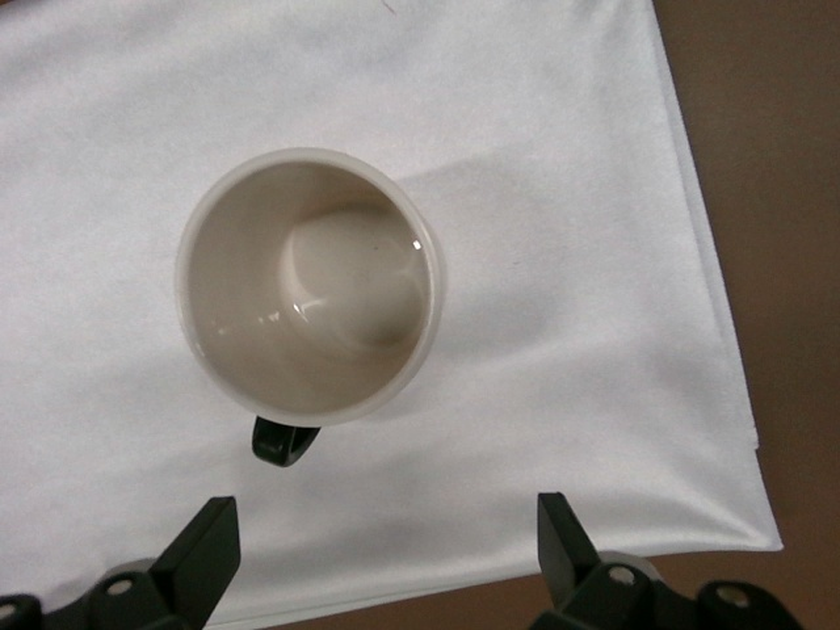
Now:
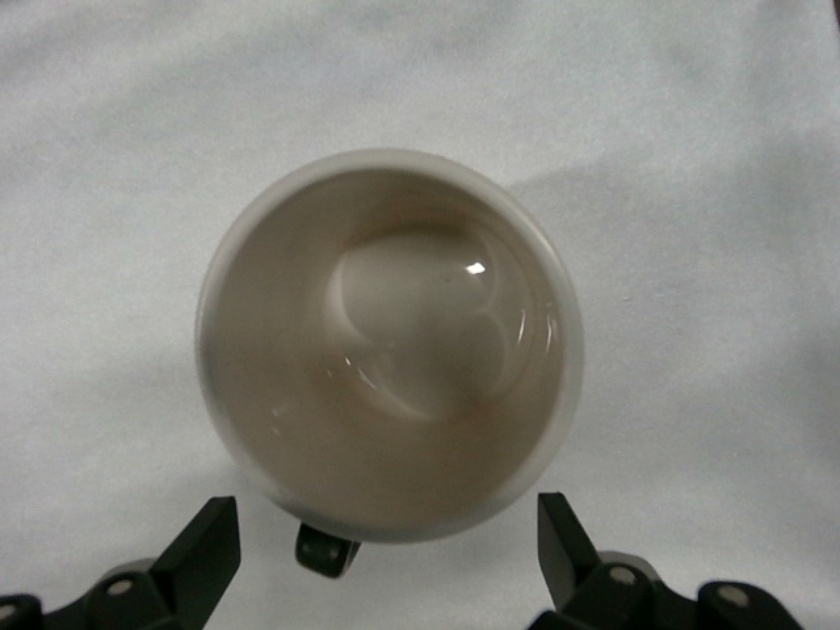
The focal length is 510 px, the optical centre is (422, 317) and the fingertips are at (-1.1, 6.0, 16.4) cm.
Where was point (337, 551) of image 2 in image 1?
[282, 444]
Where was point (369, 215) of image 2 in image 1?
[310, 197]
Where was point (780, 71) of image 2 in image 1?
[618, 86]
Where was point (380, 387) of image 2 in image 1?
[325, 334]
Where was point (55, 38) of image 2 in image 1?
[52, 50]
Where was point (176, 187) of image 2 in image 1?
[156, 173]
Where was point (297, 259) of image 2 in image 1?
[252, 233]
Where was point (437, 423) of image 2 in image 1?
[371, 361]
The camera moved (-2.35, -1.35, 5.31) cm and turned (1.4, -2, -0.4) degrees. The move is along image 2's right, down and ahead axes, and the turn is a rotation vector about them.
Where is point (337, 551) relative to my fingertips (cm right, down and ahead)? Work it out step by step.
In image 1: (282, 444)
Lens distortion: small
With the camera's turn undone = (282, 444) rotated by (-1.4, 2, 0.4) degrees = (299, 455)
Parallax in y = 455 - 551 = -96 px
Pixels from centre = 455 - 317 = 138 px
Depth = (focal length * move down - pixels from centre * move ahead) / parallax = (510 * (-1.35) - 138 * 5.31) / (-96) = (-688.5 - 732.78) / (-96) = -1421.28 / (-96) = 14.8 cm
Right of the camera = (x - centre x) * depth / focal length = (337 - 422) * 14.8 / 510 = -2.5 cm
Down from the camera = (y - centre y) * depth / focal length = (551 - 317) * 14.8 / 510 = 6.8 cm
Offset = (right, down, depth) - fingertips = (-2.5, 6.8, 14.8) - (-1.1, 6.0, 16.4) = (-1.4, 0.8, -1.6) cm
Between the fingers? yes
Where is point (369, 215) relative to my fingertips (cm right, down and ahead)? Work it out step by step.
In image 1: (310, 197)
Lens distortion: small
With the camera's turn undone = (310, 197) rotated by (-1.4, 2, 0.4) degrees = (330, 210)
Parallax in x = 330 - 369 = -39 px
Pixels from centre = 330 - 422 = -92 px
Depth = (focal length * move right - pixels from centre * move ahead) / parallax = (510 * (-2.35) - (-92) * 5.31) / (-39) = (-1198.5 - (-488.52)) / (-39) = -709.98 / (-39) = 18.2 cm
Right of the camera = (x - centre x) * depth / focal length = (369 - 422) * 18.2 / 510 = -1.9 cm
Down from the camera = (y - centre y) * depth / focal length = (215 - 317) * 18.2 / 510 = -3.6 cm
Offset = (right, down, depth) - fingertips = (-1.9, -3.6, 18.2) - (-1.1, 6.0, 16.4) = (-0.8, -9.6, 1.8) cm
Between the fingers? no
